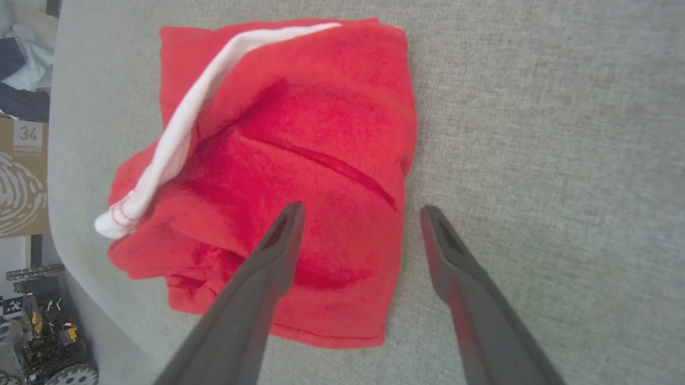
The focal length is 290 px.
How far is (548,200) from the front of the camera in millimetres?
111

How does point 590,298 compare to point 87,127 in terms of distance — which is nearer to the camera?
point 590,298

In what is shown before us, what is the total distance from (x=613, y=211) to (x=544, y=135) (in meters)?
0.036

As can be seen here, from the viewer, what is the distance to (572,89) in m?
0.106

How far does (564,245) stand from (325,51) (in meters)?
0.118

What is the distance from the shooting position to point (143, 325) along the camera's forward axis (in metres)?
0.279

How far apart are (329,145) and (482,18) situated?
0.087m

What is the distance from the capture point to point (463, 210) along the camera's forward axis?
0.126 m

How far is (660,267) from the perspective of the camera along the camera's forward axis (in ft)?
0.309

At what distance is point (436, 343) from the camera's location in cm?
13.4

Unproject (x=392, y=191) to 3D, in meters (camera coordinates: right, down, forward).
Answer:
(0.021, 0.000, 0.120)

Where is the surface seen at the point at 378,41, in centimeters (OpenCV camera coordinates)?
(1.5, -6.0, 11.4)

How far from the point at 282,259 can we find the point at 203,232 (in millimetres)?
68

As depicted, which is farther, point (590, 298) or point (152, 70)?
point (152, 70)

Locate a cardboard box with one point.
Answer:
(6,174)

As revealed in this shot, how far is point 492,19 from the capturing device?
0.120 meters

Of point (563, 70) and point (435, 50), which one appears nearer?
point (563, 70)

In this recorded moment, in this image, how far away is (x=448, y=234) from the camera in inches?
3.68
